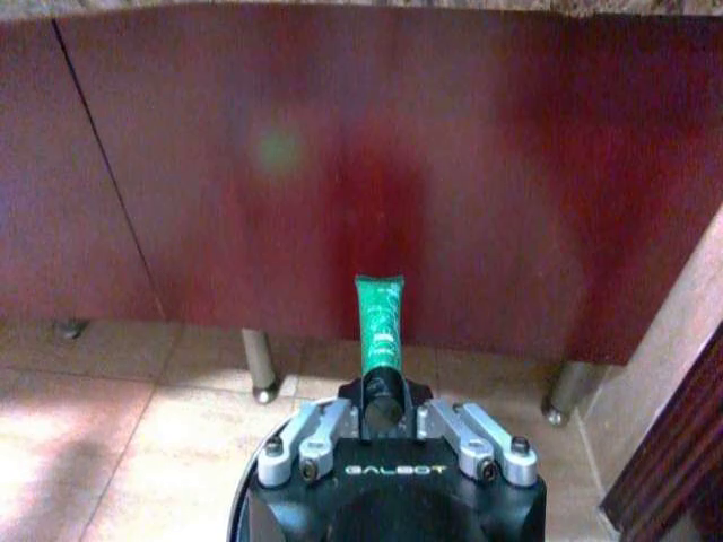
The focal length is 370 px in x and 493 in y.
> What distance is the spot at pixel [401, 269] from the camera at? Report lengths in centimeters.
52.2cm, roughly.
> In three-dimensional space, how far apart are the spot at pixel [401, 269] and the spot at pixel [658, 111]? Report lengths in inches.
Just about 12.5in.
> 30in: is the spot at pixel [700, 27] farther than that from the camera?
nope
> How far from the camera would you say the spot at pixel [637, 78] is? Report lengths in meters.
Estimated at 0.371m.
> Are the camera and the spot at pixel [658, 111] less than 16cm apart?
nope
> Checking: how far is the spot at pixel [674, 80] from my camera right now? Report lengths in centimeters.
36.9cm, roughly.
